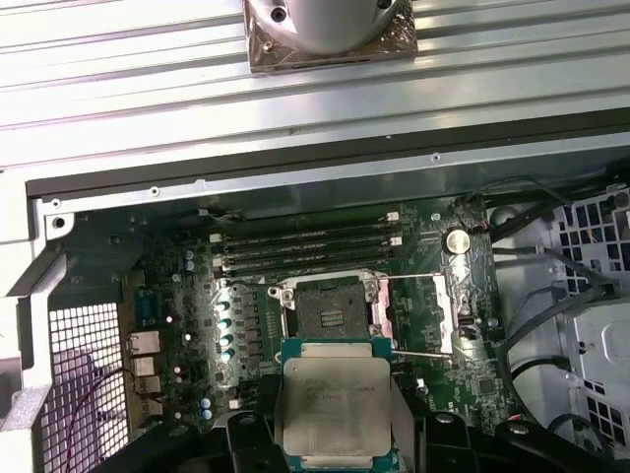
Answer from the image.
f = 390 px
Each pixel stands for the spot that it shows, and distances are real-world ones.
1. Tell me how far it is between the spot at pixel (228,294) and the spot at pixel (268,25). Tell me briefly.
24.2 cm
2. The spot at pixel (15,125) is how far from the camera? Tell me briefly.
It's about 36.9 cm away.
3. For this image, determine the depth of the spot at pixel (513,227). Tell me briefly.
That's 34.1 cm.
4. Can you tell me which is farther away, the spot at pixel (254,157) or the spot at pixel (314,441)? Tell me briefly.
The farther one is the spot at pixel (254,157).
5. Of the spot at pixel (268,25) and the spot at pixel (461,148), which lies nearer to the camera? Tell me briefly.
Looks like the spot at pixel (461,148).
